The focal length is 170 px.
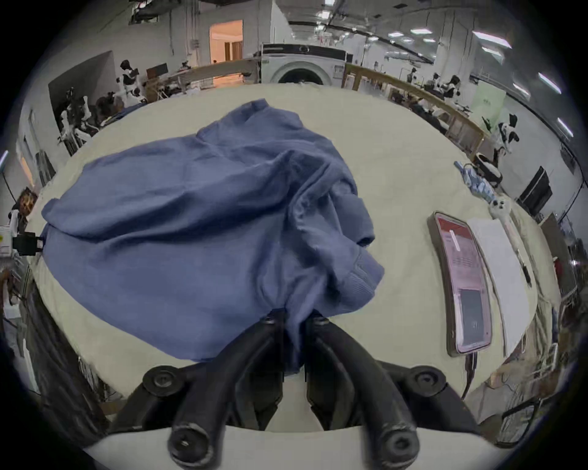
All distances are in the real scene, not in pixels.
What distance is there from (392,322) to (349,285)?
0.054 meters

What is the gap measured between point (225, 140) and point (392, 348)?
37.4cm

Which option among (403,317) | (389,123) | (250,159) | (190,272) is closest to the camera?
(403,317)

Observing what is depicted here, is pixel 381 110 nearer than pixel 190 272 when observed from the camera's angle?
No

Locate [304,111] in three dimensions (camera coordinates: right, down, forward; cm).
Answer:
(2.3, -27.4, 32.5)

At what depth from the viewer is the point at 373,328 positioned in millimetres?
107

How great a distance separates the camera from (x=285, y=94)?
0.431 metres

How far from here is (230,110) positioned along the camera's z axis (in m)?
0.328

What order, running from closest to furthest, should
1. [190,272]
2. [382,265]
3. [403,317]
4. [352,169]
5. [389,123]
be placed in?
[403,317] → [382,265] → [190,272] → [352,169] → [389,123]

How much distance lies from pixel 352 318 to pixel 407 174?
0.226m

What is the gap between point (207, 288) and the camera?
171mm

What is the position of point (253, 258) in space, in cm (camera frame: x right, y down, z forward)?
(-4.5, 2.6, 19.1)

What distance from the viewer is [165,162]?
25.7cm

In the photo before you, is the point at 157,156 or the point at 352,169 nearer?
the point at 352,169

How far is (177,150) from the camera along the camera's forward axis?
27.2cm

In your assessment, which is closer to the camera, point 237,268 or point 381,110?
point 237,268

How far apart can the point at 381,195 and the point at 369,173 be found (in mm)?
41

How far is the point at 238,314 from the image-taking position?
0.160m

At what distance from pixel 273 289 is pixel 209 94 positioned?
79.8 cm

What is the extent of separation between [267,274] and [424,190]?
0.245 metres

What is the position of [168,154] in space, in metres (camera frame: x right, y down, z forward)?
(-0.254, -0.164, 0.268)

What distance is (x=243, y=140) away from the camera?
278 mm

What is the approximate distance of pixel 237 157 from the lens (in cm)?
25.5
